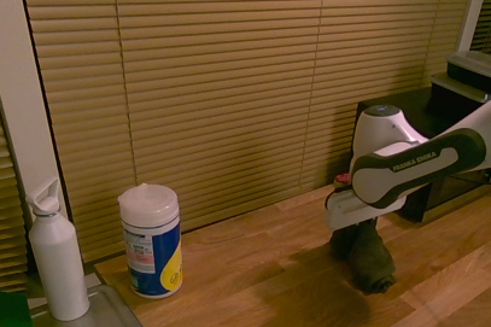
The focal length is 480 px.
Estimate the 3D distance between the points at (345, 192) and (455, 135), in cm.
32.1
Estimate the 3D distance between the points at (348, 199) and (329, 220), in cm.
5.8
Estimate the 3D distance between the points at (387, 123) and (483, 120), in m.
0.219
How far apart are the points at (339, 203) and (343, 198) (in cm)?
1.3
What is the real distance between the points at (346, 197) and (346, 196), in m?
0.004
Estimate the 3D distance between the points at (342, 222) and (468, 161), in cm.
36.2
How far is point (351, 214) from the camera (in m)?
1.015
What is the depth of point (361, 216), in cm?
103.4
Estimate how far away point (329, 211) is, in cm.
99.7
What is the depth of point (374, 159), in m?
0.817
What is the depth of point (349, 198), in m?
0.985
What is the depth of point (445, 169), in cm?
72.3
